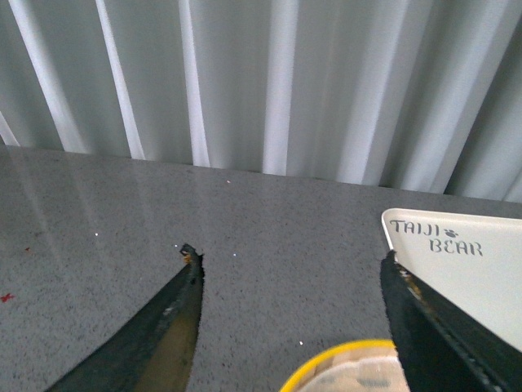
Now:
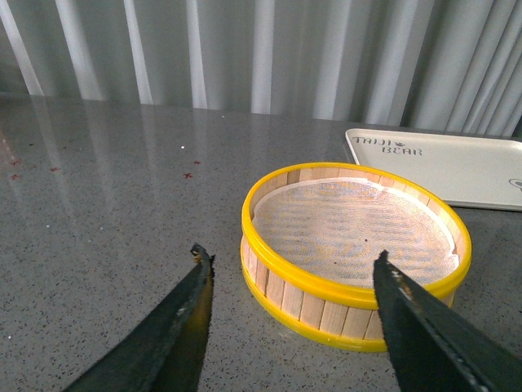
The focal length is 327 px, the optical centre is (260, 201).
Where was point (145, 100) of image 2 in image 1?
[136, 154]
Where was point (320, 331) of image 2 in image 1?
out of view
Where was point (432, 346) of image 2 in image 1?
on the gripper
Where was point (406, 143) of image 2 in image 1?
[460, 231]
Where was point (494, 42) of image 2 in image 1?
out of view
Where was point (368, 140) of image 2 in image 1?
[410, 227]
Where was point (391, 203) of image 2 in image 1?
out of view
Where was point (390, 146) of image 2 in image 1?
[439, 238]
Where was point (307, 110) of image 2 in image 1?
[330, 171]
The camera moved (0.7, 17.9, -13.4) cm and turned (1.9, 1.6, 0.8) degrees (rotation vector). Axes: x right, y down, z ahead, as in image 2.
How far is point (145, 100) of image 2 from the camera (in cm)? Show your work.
Same point in image 1: (136, 154)
Lens distortion: small
Corrected for the turn = (136, 154) rotated by (-1.9, -1.6, -0.8) degrees = (125, 166)
Parallax in y = 166 − 100 = 66 px
Pixels from centre = 166 − 201 = -35 px
Depth = (focal length × move down − pixels from centre × move ahead) ÷ parallax = (327 × 17.9 − (-35) × (-13.4)) ÷ 66 = (5853.3 − 469) ÷ 66 = 5384.3 ÷ 66 = 81.6 cm
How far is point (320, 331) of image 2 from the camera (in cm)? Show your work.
Same point in image 1: out of view, so can't triangulate
Estimated depth ≈ 26.4 cm
